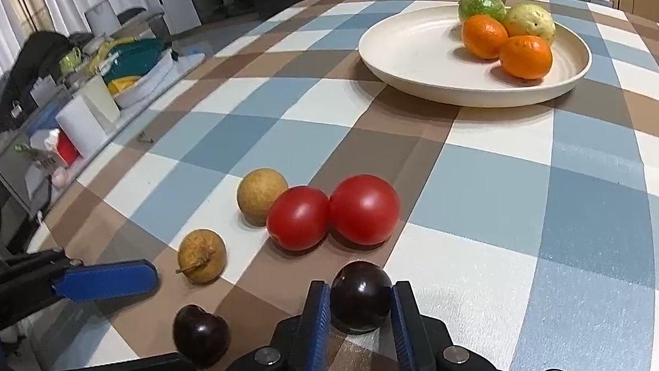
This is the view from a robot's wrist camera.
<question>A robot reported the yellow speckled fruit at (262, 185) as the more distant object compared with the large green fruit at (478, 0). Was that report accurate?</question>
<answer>no</answer>
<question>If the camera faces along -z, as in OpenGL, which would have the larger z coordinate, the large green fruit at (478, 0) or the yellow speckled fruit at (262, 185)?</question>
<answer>the yellow speckled fruit</answer>
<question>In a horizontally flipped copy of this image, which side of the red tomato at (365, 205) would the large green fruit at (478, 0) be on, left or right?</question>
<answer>left</answer>
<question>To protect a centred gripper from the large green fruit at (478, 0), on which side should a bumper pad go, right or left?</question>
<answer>right</answer>
